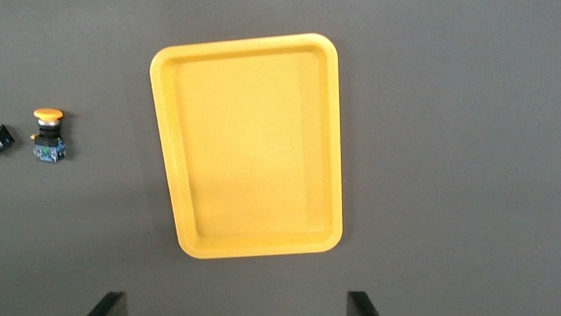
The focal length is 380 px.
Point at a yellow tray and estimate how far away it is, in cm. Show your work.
Pixel: (248, 108)
Endpoints: (241, 40), (258, 256)
Apparent span = √((258 - 241)² + (256 - 40)²) = 217 px
Real span ≈ 33.7 cm
Depth = focal length × real span / apparent span = 380 × 33.7 / 217 = 59.0 cm
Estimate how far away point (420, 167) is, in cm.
58.3
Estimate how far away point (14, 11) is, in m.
0.55
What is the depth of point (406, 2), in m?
0.52
